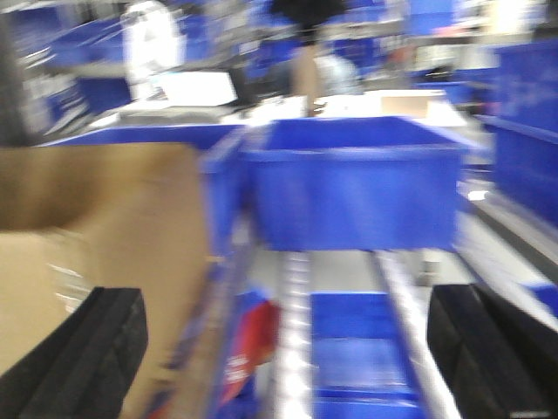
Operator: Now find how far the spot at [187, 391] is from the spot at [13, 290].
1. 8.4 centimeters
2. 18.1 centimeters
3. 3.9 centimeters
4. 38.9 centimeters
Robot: 2. 18.1 centimeters
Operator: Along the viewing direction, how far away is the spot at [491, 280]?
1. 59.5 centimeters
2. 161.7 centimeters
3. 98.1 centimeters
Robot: 1. 59.5 centimeters
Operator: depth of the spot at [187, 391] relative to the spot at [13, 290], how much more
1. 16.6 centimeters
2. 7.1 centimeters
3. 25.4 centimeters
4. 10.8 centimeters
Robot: 4. 10.8 centimeters
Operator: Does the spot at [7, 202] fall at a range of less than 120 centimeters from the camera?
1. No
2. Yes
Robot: 2. Yes
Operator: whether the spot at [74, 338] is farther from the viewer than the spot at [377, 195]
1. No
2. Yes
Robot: 1. No
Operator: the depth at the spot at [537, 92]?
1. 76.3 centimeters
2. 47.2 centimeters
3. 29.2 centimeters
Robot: 1. 76.3 centimeters
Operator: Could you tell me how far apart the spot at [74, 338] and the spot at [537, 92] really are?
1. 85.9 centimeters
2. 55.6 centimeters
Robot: 1. 85.9 centimeters
